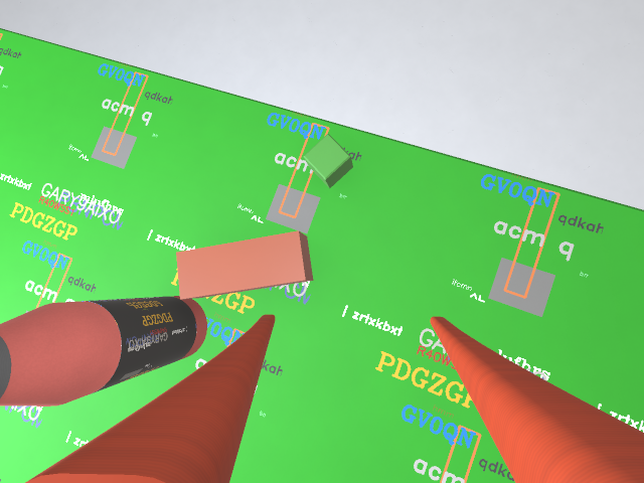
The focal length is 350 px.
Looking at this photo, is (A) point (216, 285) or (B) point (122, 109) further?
(B) point (122, 109)

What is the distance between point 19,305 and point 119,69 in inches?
8.14

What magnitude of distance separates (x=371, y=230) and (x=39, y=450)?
29.4 cm

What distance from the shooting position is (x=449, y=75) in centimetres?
102.9

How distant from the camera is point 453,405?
0.709ft

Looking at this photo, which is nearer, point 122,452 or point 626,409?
point 122,452

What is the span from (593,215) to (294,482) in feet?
0.840

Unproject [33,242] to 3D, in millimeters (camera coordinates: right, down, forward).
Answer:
(-234, 0, 280)

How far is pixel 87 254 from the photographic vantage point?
27.1 cm

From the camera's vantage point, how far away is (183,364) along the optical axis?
0.247m

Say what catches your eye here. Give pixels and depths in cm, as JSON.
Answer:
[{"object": "block", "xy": [244, 266], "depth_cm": 22.1}, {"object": "bottle", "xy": [93, 346], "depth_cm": 15.0}]

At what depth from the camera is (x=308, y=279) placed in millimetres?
223

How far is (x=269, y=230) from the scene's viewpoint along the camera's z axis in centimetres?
24.9

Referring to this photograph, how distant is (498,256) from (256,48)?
3.848 ft

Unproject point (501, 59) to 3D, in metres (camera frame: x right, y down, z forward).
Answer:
(0.525, -0.531, 1.010)

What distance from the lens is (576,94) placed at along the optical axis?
965 millimetres

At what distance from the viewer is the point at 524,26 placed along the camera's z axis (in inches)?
39.80

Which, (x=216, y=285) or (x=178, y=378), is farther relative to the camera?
(x=178, y=378)
